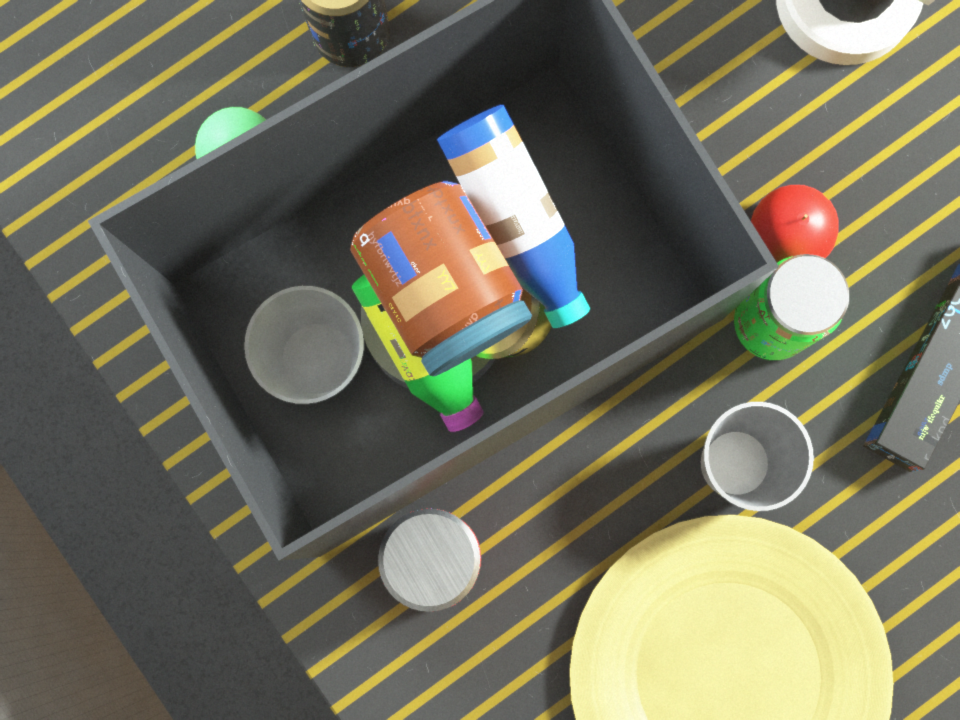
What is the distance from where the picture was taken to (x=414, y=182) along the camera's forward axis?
1140 millimetres

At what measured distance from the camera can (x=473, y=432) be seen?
43.80 inches

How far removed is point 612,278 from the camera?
112.8cm

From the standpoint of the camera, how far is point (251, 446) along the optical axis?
1027mm

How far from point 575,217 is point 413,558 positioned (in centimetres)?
32.3

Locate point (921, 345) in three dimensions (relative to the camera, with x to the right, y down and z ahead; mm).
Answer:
(354, -12, 1102)

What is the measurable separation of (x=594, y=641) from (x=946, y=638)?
0.281 metres

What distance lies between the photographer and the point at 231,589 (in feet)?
5.681

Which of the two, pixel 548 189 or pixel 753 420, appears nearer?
pixel 753 420

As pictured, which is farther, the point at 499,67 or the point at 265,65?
the point at 265,65

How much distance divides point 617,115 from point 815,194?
6.71 inches

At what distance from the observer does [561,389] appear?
89.9 centimetres

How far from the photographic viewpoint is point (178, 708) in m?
1.713

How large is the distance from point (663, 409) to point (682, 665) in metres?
0.204

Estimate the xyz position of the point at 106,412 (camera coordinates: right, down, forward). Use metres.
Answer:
(-0.479, 0.067, 1.762)

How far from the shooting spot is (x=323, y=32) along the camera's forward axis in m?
1.081
